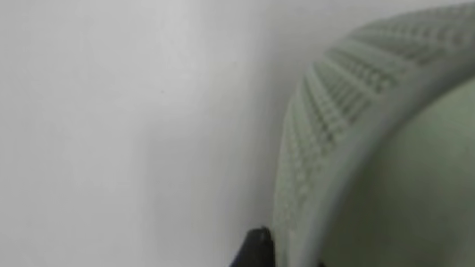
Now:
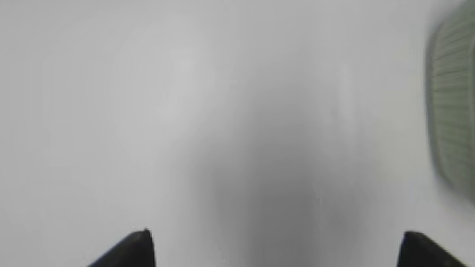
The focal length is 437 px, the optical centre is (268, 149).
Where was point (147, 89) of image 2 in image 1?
out of view
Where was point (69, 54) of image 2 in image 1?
out of view
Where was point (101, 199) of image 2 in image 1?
out of view
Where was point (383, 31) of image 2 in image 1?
out of view
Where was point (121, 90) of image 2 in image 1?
out of view
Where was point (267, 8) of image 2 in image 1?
out of view
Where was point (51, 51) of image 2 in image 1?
out of view
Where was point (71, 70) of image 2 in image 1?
out of view
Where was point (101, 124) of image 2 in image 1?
out of view
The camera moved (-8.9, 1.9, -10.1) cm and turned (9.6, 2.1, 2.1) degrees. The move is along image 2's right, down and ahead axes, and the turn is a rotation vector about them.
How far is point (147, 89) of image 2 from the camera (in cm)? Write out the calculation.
Match in image 1: out of view, so can't triangulate
Estimated depth ≈ 28.5 cm
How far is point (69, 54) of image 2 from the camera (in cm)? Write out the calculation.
Match in image 1: out of view, so can't triangulate
Estimated depth ≈ 28.0 cm
